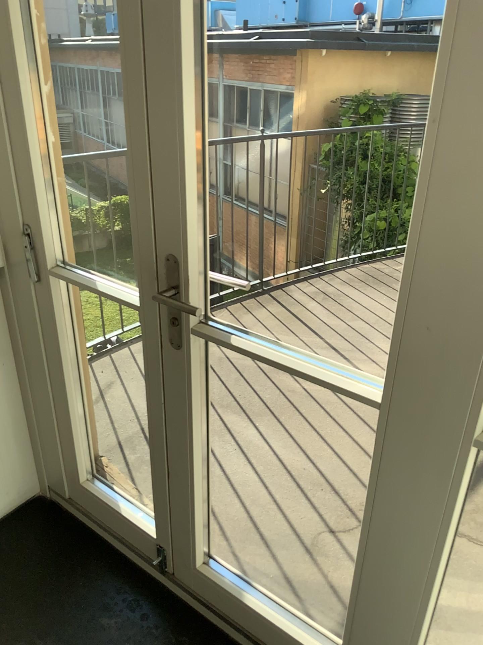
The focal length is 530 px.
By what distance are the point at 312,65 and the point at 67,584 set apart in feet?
8.38

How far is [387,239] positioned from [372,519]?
126 inches

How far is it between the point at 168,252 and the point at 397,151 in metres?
3.09

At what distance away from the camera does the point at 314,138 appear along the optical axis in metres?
2.98

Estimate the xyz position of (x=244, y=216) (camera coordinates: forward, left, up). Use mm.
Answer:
(2650, -7, 515)

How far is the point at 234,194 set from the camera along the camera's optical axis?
2.53 metres

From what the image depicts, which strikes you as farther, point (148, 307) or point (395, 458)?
point (148, 307)

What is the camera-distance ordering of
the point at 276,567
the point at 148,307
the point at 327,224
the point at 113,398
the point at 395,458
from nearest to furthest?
the point at 395,458 → the point at 148,307 → the point at 276,567 → the point at 113,398 → the point at 327,224

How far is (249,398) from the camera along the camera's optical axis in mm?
2562

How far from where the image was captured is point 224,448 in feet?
7.29

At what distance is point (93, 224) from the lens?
6.13ft

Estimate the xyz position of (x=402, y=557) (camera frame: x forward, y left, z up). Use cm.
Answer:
(105, -31, -46)

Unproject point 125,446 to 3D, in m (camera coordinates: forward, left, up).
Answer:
(2.37, 0.52, -0.56)

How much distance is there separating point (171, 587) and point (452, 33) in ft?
5.33

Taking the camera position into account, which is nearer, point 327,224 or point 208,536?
point 208,536

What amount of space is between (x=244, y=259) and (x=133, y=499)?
1314mm

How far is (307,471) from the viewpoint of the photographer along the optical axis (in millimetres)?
2123

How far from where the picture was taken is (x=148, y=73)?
3.32 feet

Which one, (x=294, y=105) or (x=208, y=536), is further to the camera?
(x=294, y=105)

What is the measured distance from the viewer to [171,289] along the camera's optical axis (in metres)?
1.19

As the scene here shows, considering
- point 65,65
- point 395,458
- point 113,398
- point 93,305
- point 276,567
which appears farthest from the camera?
point 113,398

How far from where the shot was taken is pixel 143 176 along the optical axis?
1122 mm

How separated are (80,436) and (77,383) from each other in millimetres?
185
